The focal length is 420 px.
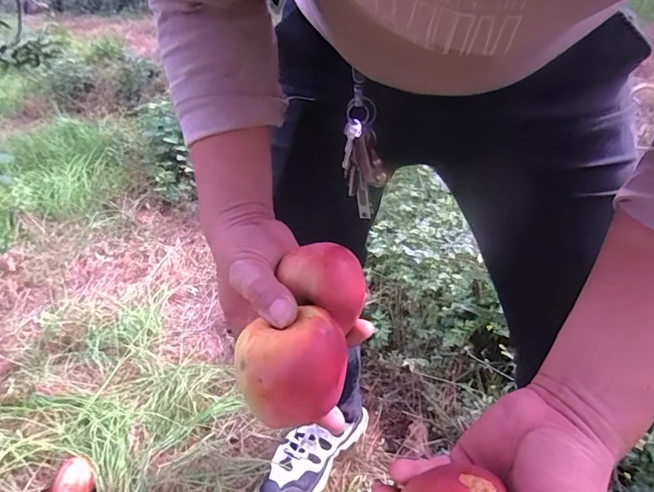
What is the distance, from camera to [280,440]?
913 millimetres

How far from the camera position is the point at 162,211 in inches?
69.54

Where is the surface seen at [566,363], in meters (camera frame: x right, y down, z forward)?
(0.165, 0.081, 0.289)

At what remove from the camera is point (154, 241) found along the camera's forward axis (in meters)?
1.615

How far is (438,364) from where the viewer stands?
0.960 m

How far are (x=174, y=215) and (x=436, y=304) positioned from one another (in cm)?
119.3

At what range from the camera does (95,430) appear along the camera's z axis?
0.845 meters

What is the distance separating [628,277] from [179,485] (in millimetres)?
823

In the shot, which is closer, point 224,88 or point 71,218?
point 224,88

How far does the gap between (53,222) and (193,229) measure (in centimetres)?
54.6

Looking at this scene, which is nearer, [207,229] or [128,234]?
[207,229]

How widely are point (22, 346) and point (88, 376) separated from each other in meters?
0.270

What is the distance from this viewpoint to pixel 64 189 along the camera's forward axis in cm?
182.2

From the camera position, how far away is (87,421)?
90.4cm

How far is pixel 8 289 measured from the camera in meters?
1.349

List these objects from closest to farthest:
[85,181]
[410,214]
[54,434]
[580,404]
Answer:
[580,404], [54,434], [410,214], [85,181]

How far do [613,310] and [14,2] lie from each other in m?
2.522

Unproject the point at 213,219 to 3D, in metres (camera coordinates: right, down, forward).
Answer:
(-0.095, -0.022, 0.353)

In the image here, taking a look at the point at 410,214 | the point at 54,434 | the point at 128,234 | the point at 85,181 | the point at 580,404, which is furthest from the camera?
the point at 85,181

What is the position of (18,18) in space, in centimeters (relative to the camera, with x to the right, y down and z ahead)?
(-139.6, -102.5, 189.3)

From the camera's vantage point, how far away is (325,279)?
0.979 feet

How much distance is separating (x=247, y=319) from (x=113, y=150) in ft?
6.647

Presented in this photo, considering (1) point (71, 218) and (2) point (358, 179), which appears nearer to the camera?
(2) point (358, 179)
